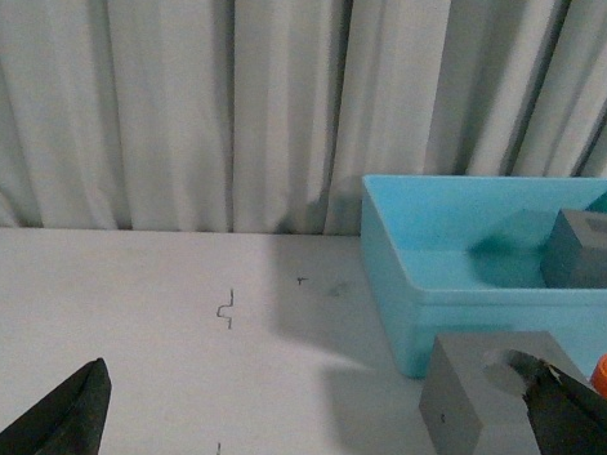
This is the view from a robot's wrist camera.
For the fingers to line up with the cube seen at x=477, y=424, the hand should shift 128 mm right.
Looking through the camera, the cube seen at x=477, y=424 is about 323 mm away.
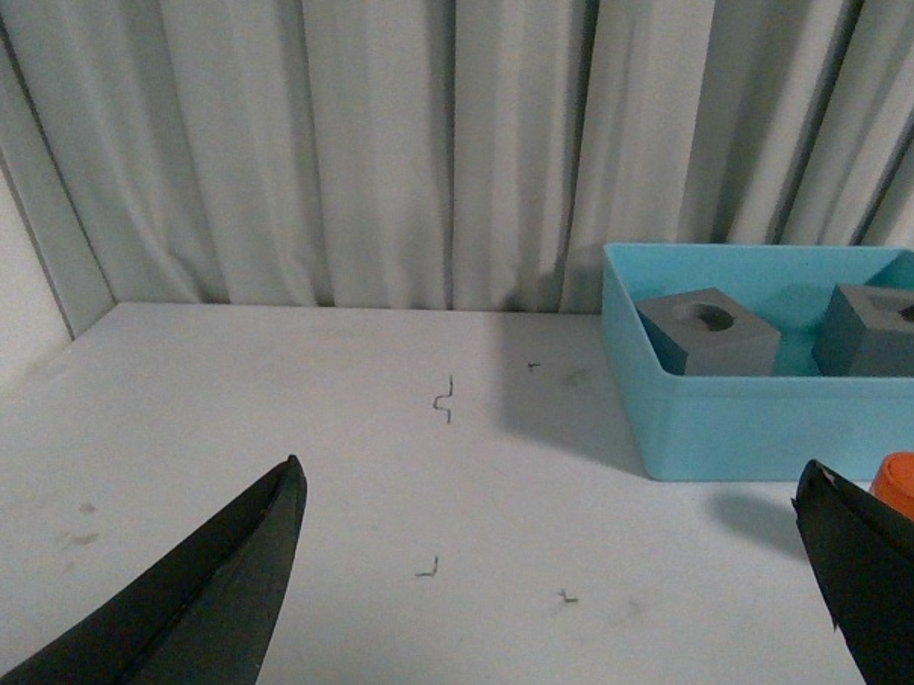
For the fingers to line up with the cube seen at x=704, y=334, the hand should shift 170 mm right.
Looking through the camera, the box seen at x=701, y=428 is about 430 mm away.
